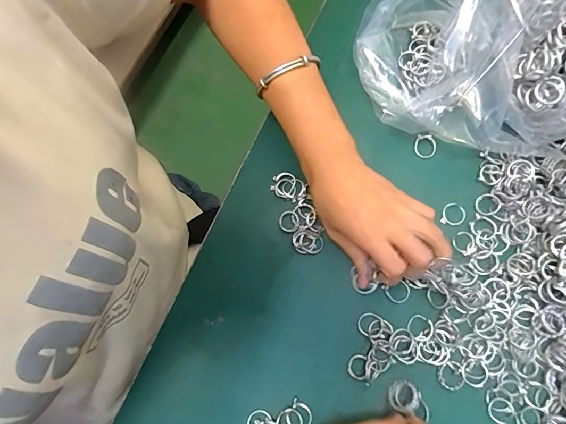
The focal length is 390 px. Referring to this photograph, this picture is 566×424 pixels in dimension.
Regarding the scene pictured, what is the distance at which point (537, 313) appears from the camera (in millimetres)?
336

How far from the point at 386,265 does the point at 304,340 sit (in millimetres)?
105

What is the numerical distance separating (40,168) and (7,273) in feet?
0.177

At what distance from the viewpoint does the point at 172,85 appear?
4.161 feet

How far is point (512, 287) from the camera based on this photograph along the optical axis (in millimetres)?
348

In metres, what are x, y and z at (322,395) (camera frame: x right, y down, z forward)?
(0.034, 0.156, 0.333)

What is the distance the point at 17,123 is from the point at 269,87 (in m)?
0.201

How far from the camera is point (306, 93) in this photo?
13.26 inches

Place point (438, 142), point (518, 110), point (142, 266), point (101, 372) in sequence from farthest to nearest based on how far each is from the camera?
point (438, 142) → point (518, 110) → point (101, 372) → point (142, 266)

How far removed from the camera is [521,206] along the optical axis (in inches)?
14.31

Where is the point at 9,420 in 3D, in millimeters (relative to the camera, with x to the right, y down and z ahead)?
(-141, 107, 201)

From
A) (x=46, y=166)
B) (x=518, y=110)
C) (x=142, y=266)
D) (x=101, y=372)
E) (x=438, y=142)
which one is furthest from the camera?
(x=438, y=142)

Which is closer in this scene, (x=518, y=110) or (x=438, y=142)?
(x=518, y=110)

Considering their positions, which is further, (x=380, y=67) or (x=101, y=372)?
(x=380, y=67)

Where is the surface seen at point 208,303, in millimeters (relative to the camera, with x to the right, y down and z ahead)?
(-69, 84, 359)

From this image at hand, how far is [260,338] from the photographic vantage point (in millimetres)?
349

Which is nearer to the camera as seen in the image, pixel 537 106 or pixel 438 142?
pixel 537 106

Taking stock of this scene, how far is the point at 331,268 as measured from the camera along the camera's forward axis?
36.7 centimetres

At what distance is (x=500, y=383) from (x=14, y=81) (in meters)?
0.402

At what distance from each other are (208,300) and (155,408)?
10.0 centimetres

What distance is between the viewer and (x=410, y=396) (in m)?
0.325

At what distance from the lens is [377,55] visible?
16.06 inches
